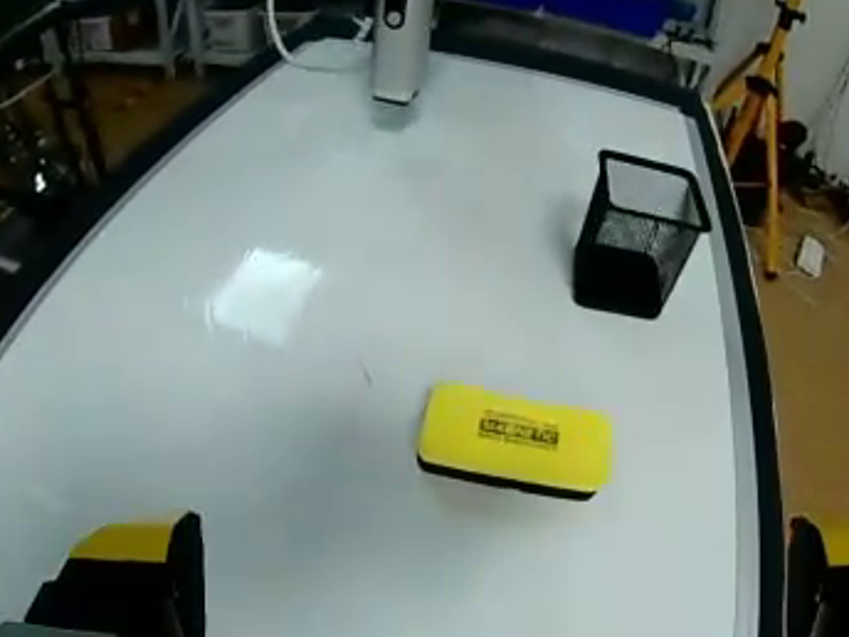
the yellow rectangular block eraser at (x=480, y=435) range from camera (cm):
29
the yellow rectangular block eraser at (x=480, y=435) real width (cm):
5
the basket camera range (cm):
33
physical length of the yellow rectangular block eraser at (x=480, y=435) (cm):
11
